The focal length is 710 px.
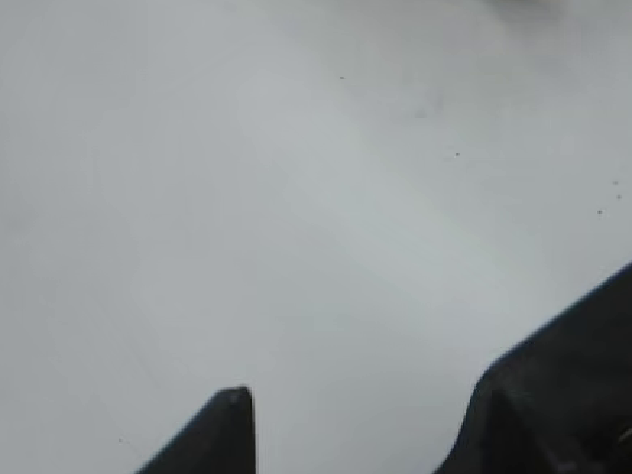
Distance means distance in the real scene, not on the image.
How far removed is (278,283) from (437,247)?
0.288 feet

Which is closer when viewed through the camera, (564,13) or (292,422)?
(292,422)

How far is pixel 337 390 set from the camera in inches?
13.85

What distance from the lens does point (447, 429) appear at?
0.340m

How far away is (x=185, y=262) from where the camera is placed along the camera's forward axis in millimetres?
387

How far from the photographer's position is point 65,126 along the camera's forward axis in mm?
430

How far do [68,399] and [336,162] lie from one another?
0.618ft

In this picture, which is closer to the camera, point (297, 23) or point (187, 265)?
point (187, 265)

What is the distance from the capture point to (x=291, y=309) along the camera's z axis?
14.64 inches

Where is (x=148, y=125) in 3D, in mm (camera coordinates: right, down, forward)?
(-99, -66, 427)

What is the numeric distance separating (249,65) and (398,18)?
9.9 centimetres

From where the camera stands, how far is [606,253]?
374mm

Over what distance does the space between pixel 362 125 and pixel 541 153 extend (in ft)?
0.343

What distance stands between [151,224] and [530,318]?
0.210 metres

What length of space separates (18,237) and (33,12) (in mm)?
161

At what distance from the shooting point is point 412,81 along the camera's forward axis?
42.9 cm

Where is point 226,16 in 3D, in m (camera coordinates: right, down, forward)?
(-0.057, -0.140, 0.459)

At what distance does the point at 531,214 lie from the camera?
38.7 centimetres

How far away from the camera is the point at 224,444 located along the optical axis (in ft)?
0.322

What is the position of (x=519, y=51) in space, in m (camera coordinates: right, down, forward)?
(0.125, -0.114, 0.433)
